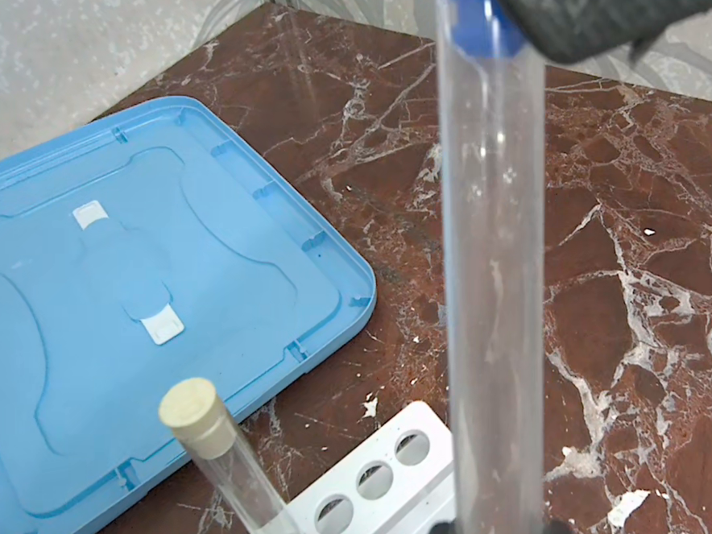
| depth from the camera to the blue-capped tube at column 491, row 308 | 7 centimetres. |
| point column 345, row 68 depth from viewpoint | 60 centimetres. |
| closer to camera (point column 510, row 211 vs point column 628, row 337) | Point column 510, row 211. |
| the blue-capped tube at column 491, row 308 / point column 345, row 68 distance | 57 centimetres. |
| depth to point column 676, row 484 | 27 centimetres. |
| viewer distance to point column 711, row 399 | 29 centimetres. |
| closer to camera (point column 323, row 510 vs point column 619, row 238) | Point column 323, row 510. |
